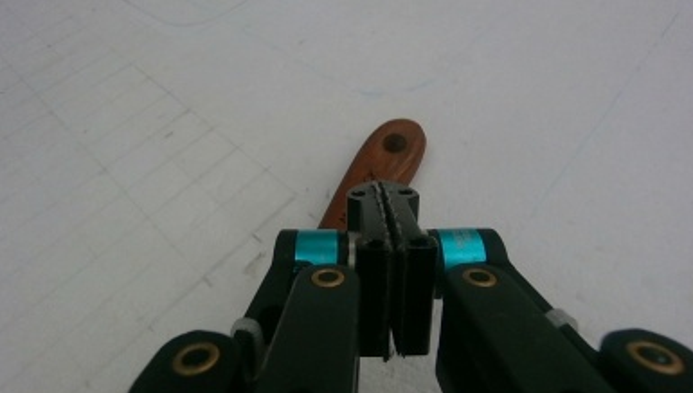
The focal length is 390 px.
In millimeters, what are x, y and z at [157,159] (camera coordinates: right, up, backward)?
(-85, 17, -174)

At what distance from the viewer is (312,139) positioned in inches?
6.87

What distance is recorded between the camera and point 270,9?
236 mm

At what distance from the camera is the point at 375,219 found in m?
0.09

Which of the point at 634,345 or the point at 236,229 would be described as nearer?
the point at 634,345

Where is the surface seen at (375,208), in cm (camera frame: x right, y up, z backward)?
(0.6, -0.3, -8.9)

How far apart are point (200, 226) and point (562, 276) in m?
0.13

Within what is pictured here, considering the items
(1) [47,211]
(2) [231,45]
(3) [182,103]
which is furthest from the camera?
(2) [231,45]

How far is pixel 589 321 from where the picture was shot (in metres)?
0.12

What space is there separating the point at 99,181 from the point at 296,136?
8.8 cm

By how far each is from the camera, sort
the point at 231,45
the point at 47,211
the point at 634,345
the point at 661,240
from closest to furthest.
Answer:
the point at 634,345 < the point at 661,240 < the point at 47,211 < the point at 231,45

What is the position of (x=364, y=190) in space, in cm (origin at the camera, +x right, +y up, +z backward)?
(0.4, 0.2, -9.8)

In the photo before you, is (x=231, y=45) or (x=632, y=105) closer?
(x=632, y=105)

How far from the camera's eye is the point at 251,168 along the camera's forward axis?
16.8 cm

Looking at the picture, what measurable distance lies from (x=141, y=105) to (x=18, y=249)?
84 millimetres

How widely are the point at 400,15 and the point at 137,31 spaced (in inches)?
6.15

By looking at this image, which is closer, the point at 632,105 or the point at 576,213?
the point at 576,213

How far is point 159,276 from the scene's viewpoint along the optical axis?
5.59 inches

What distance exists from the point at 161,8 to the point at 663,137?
0.912ft

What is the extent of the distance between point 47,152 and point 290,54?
127mm

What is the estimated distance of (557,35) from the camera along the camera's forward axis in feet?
0.68

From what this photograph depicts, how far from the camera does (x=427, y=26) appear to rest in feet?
0.71

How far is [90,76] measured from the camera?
8.28 inches
